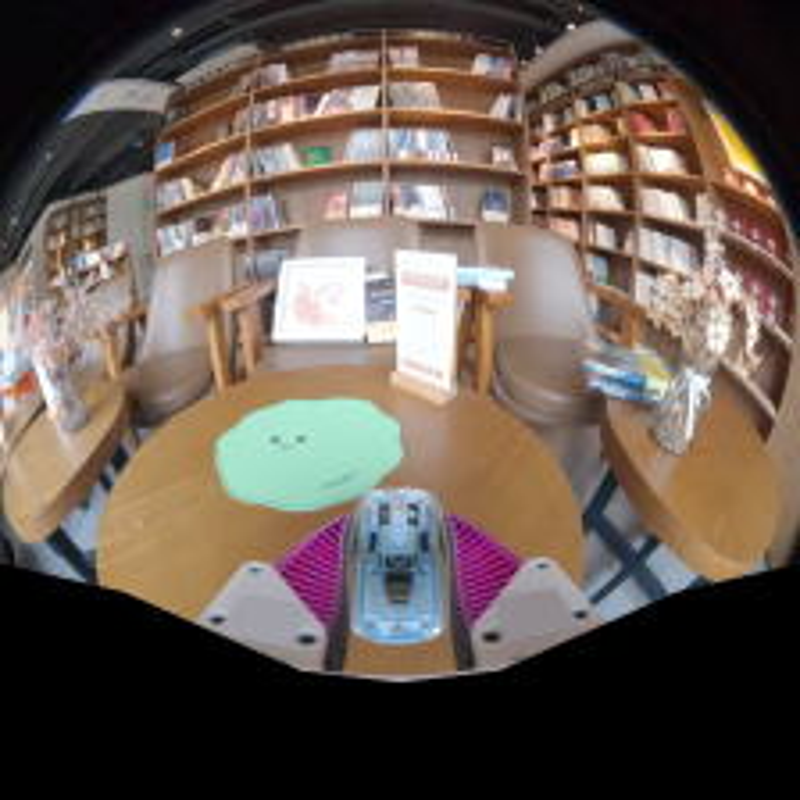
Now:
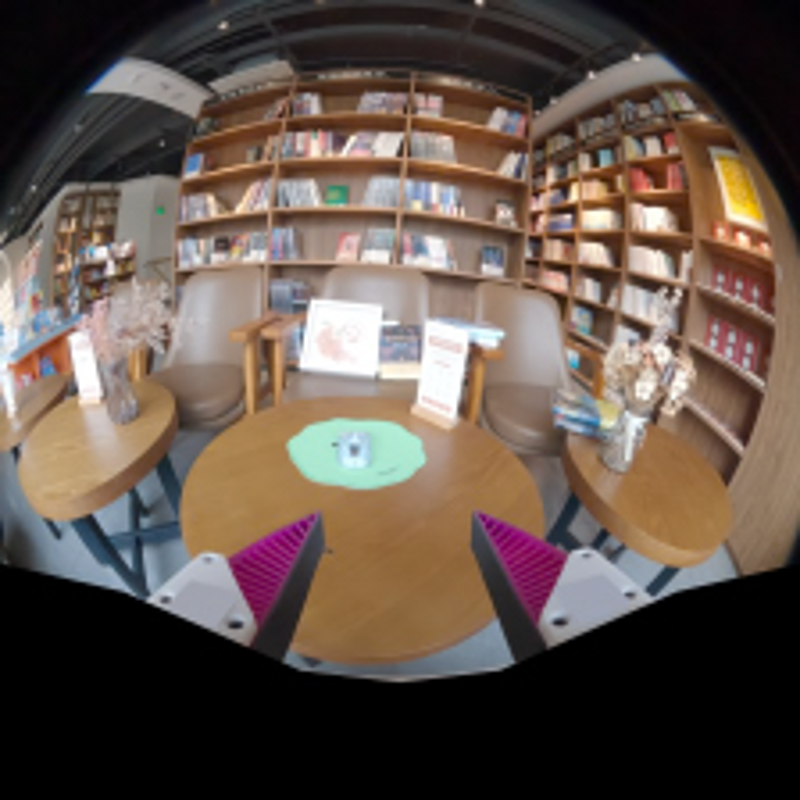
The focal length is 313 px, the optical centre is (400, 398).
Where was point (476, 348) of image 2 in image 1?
[479, 292]
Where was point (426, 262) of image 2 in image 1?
[421, 212]
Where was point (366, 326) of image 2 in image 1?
[348, 283]
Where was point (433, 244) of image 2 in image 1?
[427, 193]
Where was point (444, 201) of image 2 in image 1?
[434, 147]
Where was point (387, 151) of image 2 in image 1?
[364, 104]
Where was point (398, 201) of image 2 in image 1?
[382, 153]
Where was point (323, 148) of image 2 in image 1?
[295, 111]
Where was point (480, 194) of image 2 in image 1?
[473, 139]
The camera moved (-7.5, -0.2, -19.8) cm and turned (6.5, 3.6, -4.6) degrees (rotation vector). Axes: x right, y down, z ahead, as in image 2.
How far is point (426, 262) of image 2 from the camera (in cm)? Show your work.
In image 1: (421, 212)
Lens distortion: too large to triangulate
Estimated depth ~ 198.3 cm
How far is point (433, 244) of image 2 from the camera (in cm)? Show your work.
In image 1: (427, 193)
Lens distortion: too large to triangulate
Estimated depth ~ 193.2 cm
